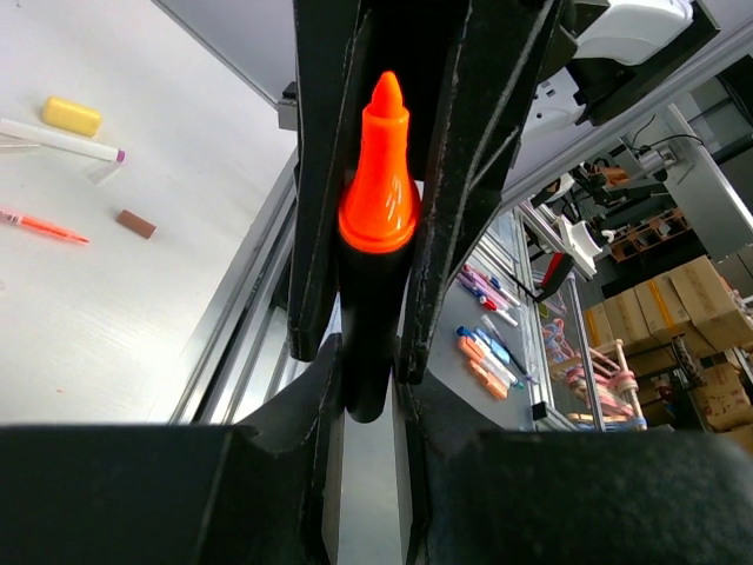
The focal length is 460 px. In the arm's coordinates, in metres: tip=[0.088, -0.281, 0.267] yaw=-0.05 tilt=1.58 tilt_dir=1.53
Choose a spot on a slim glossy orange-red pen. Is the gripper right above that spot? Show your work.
Slim glossy orange-red pen: at (8, 217)
Going straight down, the gripper lands at: (102, 508)
Error right in the picture ≈ -0.137 m
Error up in the picture ≈ 0.173 m
Picture right, in the arm's axes = (cos(yaw), sin(yaw)) = (cos(-0.05), sin(-0.05)) = (0.999, -0.050)
Picture up, in the arm's axes = (-sin(yaw), cos(yaw)) = (0.050, 0.999)
Move = error right * picture right + error up * picture up = -0.137 * (0.999, -0.050) + 0.173 * (0.050, 0.999) = (-0.128, 0.180) m
Goal = tip + move = (0.088, -0.281) + (-0.128, 0.180) = (-0.040, -0.101) m
Distance to move = sqrt((-0.128)^2 + 0.180^2) = 0.221 m
Lined up (within 0.02 m)? 0.221 >= 0.02, so no
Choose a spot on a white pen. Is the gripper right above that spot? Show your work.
White pen: at (51, 138)
Going straight down, the gripper lands at: (102, 508)
Error right in the picture ≈ -0.149 m
Error up in the picture ≈ 0.263 m
Picture right, in the arm's axes = (cos(yaw), sin(yaw)) = (cos(-0.05), sin(-0.05)) = (0.999, -0.050)
Picture up, in the arm's axes = (-sin(yaw), cos(yaw)) = (0.050, 0.999)
Move = error right * picture right + error up * picture up = -0.149 * (0.999, -0.050) + 0.263 * (0.050, 0.999) = (-0.136, 0.270) m
Goal = tip + move = (0.088, -0.281) + (-0.136, 0.270) = (-0.048, -0.011) m
Distance to move = sqrt((-0.136)^2 + 0.270^2) = 0.302 m
Lined up (within 0.02 m)? 0.302 >= 0.02, so no
